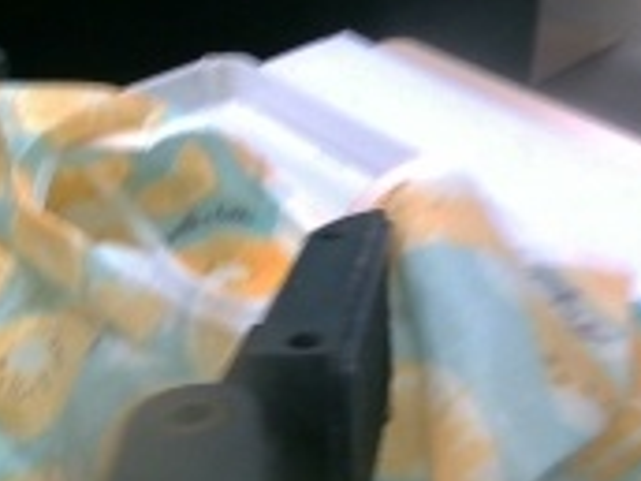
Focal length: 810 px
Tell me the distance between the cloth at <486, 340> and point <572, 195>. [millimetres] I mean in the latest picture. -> 469
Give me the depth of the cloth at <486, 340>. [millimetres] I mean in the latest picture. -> 100
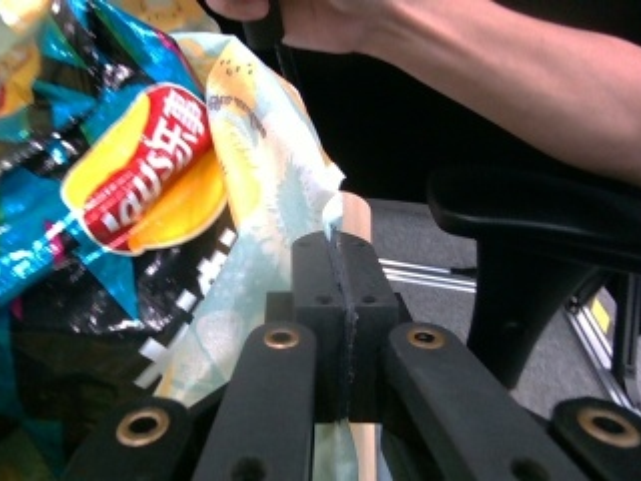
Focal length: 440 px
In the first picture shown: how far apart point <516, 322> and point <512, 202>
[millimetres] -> 454
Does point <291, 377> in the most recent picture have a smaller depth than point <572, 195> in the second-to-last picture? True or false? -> True.
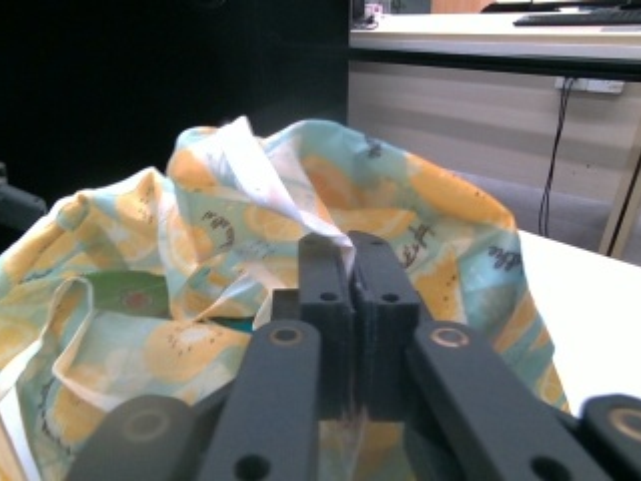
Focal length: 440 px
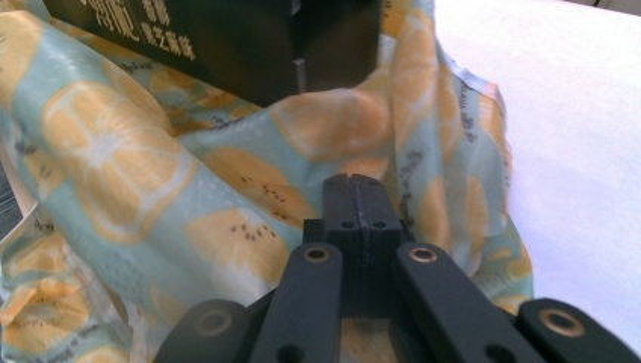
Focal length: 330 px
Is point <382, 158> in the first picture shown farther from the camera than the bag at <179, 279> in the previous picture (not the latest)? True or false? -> True.
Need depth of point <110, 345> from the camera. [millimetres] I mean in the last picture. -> 135
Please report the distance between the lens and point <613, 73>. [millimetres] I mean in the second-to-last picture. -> 966
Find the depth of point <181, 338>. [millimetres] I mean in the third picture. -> 138
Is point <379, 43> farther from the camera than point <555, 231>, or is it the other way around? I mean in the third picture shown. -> point <555, 231>
